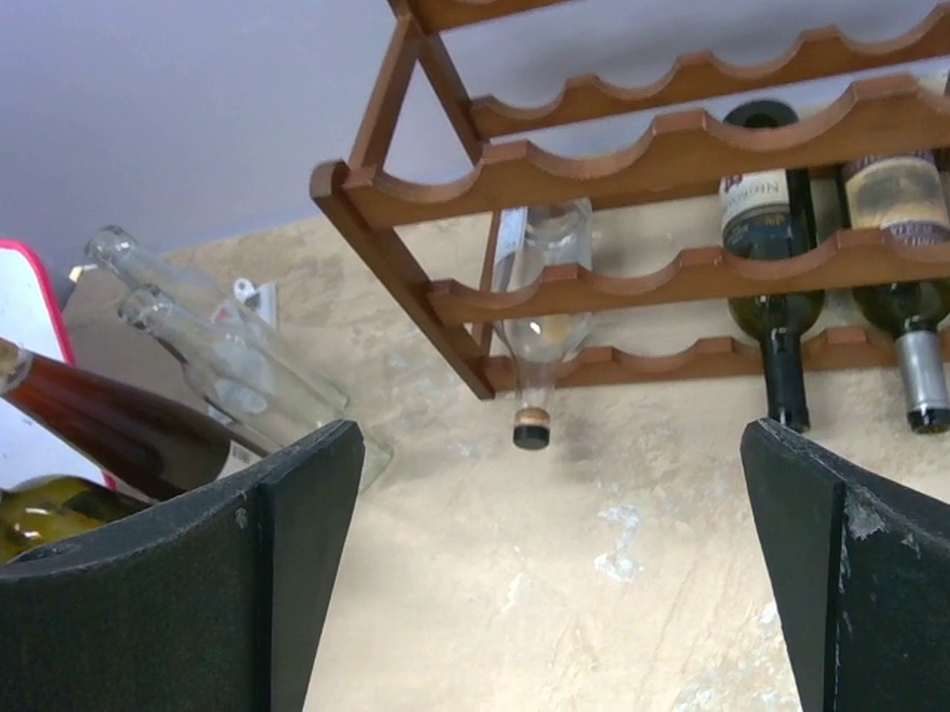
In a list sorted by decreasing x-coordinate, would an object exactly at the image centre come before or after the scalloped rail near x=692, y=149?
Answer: after
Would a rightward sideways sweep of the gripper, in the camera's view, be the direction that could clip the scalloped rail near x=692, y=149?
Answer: yes
